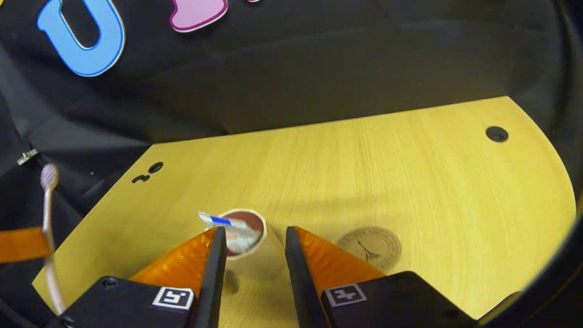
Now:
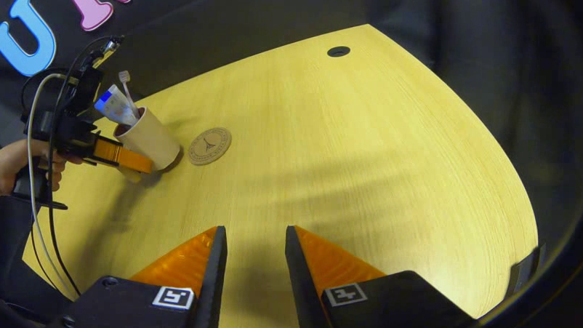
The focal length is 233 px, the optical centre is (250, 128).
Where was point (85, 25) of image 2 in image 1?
[177, 22]
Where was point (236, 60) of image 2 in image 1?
[375, 114]
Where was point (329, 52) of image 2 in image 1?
[487, 133]
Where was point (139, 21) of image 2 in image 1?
[264, 36]
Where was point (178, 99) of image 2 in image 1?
[297, 156]
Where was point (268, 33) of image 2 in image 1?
[424, 90]
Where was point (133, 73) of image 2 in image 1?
[230, 103]
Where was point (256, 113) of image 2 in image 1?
[435, 218]
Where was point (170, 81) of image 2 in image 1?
[279, 124]
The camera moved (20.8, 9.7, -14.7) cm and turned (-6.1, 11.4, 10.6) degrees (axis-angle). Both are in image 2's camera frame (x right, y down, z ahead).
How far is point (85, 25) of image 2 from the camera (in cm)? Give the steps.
Same point in image 1: (177, 22)
Lens distortion: too large to triangulate
Depth by eye ≈ 46.9 cm
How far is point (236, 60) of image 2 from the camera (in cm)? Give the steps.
Same point in image 1: (375, 114)
Lens distortion: too large to triangulate
Depth by eye ≈ 65.4 cm
